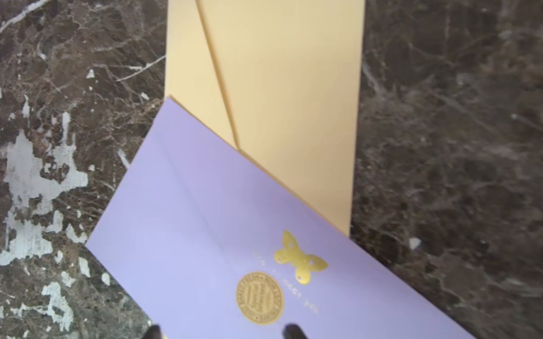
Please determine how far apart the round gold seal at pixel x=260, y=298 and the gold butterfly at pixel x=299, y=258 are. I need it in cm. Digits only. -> 3.0
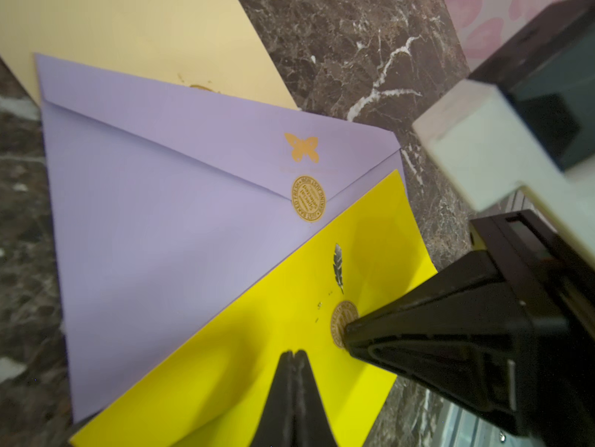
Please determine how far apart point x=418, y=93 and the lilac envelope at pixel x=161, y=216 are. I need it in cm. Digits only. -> 28.0
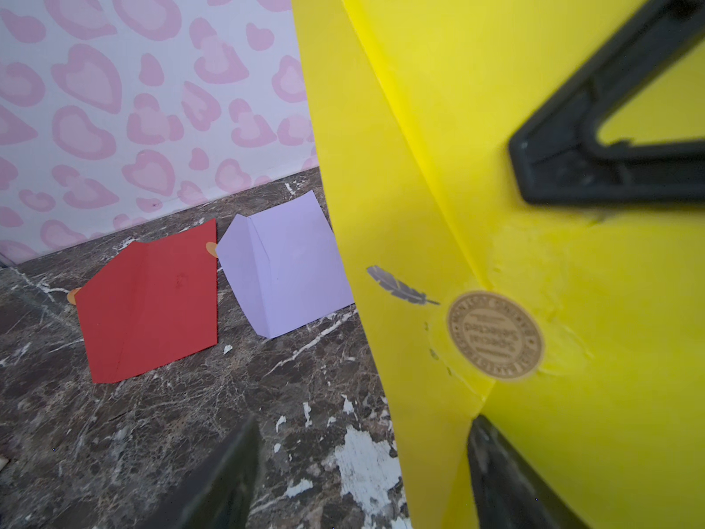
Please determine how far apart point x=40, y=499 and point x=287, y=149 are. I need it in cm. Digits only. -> 49.3
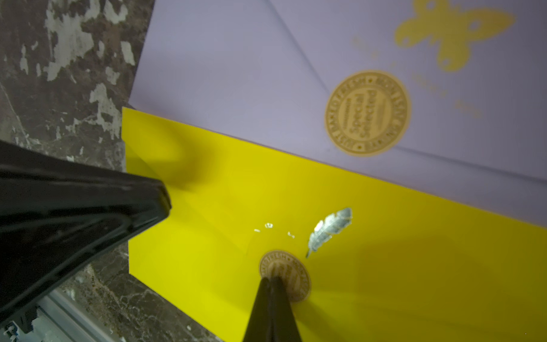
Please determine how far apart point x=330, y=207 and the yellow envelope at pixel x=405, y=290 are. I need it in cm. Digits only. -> 3.8
